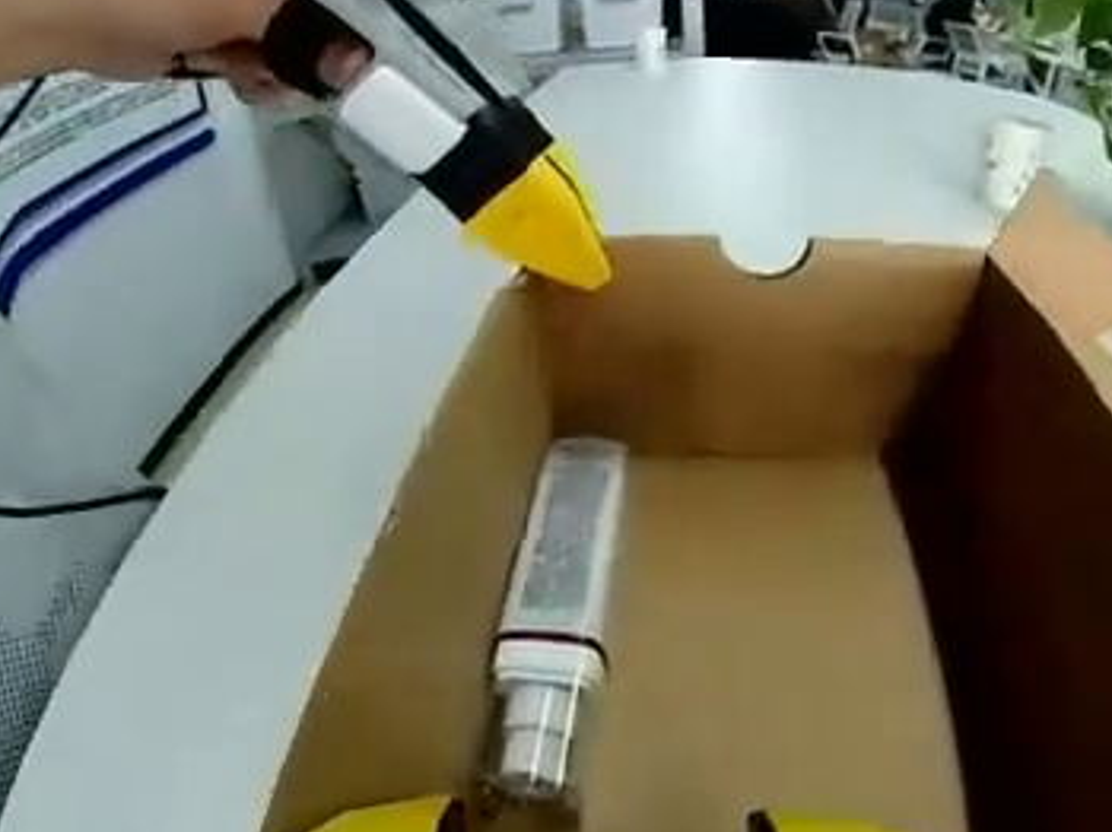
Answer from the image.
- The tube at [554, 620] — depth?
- 6.8 inches or so.
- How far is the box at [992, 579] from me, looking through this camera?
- The box at [992, 579] sits about 7.0 inches away.
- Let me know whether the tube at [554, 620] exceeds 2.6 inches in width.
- no
